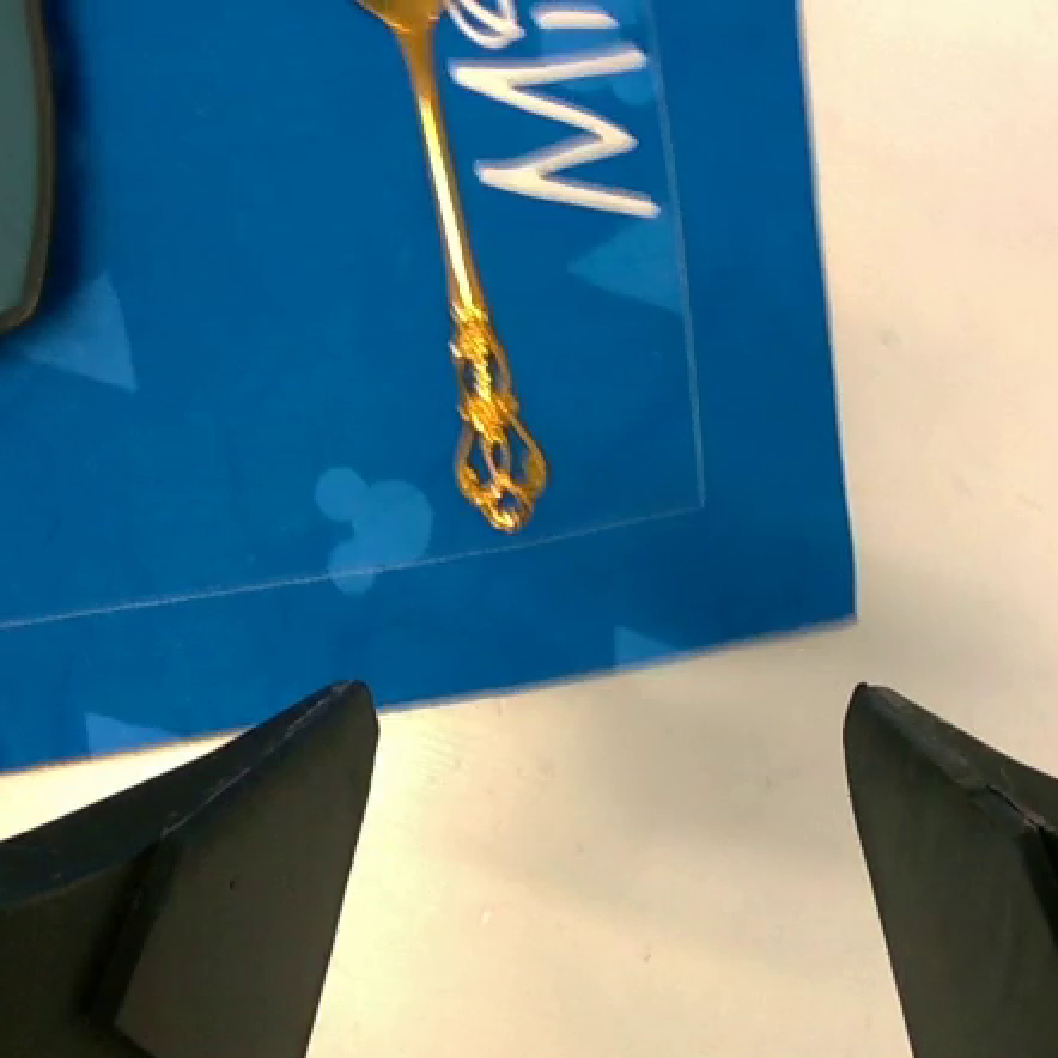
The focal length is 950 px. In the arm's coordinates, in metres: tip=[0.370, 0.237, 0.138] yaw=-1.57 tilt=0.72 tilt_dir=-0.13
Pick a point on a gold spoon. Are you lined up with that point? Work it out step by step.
Gold spoon: pixel (499, 465)
Spot straight below the gripper: (562, 580)
Offset right in the image ≈ -0.018 m
Offset up in the image ≈ 0.034 m
Image right, in the arm's axes = (cos(yaw), sin(yaw)) = (cos(-1.57), sin(-1.57)) = (0.001, -1.000)
Image up, in the arm's axes = (-sin(yaw), cos(yaw)) = (1.000, 0.001)
Move = offset right × image right + offset up × image up = -0.018 × (0.001, -1.000) + 0.034 × (1.000, 0.001) = (0.034, 0.018) m
New position = tip + move = (0.370, 0.237) + (0.034, 0.018) = (0.404, 0.255) m
Length of the move = √(0.034² + 0.018²) = 0.038 m
Lined up (within 0.02 m)? 0.038 ≥ 0.02, so no
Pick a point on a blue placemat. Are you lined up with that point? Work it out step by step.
Blue placemat: pixel (168, 513)
Spot straight below the gripper: (562, 580)
Offset right in the image ≈ -0.111 m
Offset up in the image ≈ 0.022 m
Image right, in the arm's axes = (cos(yaw), sin(yaw)) = (cos(-1.57), sin(-1.57)) = (0.001, -1.000)
Image up, in the arm's axes = (-sin(yaw), cos(yaw)) = (1.000, 0.001)
Move = offset right × image right + offset up × image up = -0.111 × (0.001, -1.000) + 0.022 × (1.000, 0.001) = (0.022, 0.111) m
New position = tip + move = (0.370, 0.237) + (0.022, 0.111) = (0.392, 0.348) m
Length of the move = √(0.022² + 0.111²) = 0.113 m
Lined up (within 0.02 m)? 0.113 ≥ 0.02, so no
